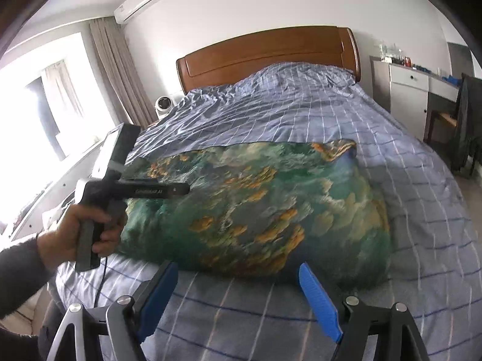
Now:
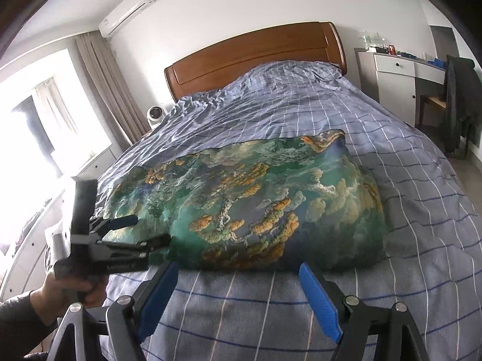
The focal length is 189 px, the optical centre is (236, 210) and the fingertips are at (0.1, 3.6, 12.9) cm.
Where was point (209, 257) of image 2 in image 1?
[206, 260]
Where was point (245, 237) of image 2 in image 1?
[247, 244]
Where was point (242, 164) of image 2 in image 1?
[248, 165]
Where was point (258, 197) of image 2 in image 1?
[264, 204]
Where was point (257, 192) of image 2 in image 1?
[263, 198]
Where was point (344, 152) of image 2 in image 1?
[355, 163]
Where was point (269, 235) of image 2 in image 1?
[272, 245]
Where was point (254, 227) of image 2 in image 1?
[257, 235]
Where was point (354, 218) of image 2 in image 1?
[360, 236]
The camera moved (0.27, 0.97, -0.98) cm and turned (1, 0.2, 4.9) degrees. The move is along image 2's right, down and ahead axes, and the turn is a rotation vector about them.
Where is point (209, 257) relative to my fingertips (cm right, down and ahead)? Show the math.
In image 1: (206, 260)
Lens distortion: too large to triangulate
Estimated depth ≈ 21.6 cm
Right of the camera ≈ -3.2 cm
Down from the camera ≈ 5.5 cm
From the fingertips = (right, down, depth) − fingertips = (-3.2, 5.5, 21.6) − (0.1, 3.6, 12.9) = (-3.3, 1.9, 8.7) cm
Would the fingertips close on that exact spot? no
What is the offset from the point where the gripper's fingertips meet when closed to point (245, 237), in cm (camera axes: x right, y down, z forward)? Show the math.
In image 1: (247, 244)
Lens distortion: small
Without the rotation = (247, 244) rotated by (-1, -0.2, -4.9) degrees = (249, 246)
Shift in y = 246 − 237 = 9 px, too small to triangulate
Estimated depth ≈ 20.3 cm
Right of the camera = (x − centre x) × depth / focal length = (245 − 236) × 20.3 / 189 = 1.0 cm
Down from the camera = (y − centre y) × depth / focal length = (237 − 210) × 20.3 / 189 = 2.9 cm
From the fingertips = (right, down, depth) − fingertips = (1.0, 2.9, 20.3) − (0.1, 3.6, 12.9) = (0.9, -0.7, 7.4) cm
Would the fingertips close on that exact spot? no
